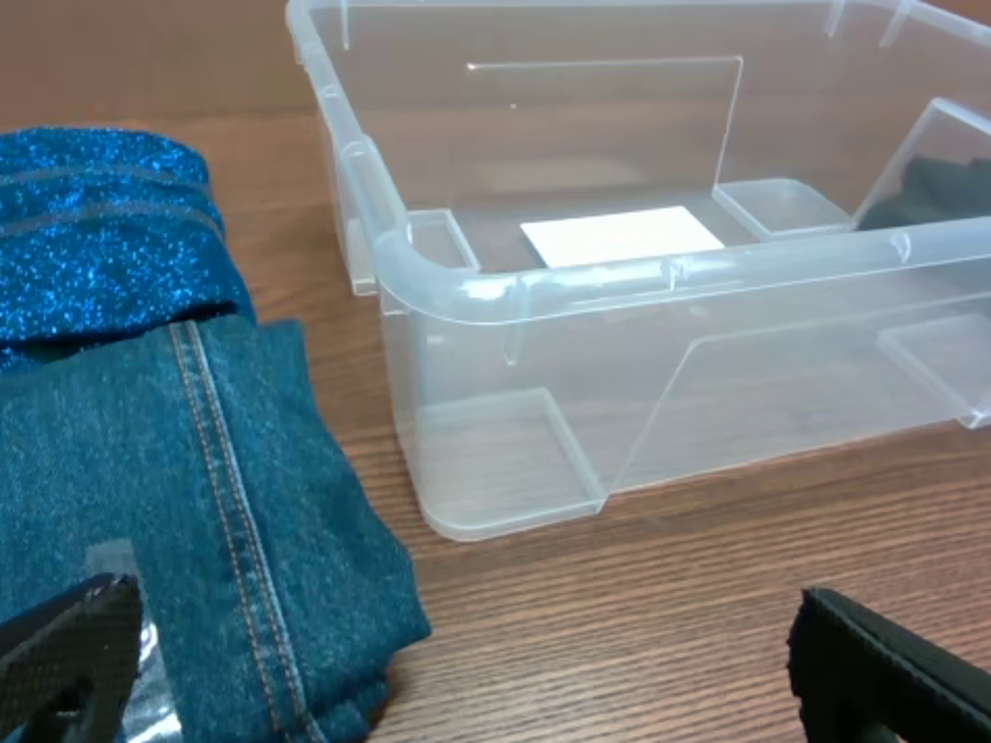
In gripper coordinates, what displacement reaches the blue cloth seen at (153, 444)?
9.6 centimeters to the left, 3.9 centimeters down, 10.8 centimeters forward
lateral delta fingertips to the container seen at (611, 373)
4.8 centimeters to the right
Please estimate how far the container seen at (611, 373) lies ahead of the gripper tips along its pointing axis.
12.4 centimeters
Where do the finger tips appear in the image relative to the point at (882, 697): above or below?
above
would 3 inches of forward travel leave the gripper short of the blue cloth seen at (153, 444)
yes
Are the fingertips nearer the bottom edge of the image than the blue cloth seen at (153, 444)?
yes
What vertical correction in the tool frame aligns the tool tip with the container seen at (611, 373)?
2.2 centimeters down
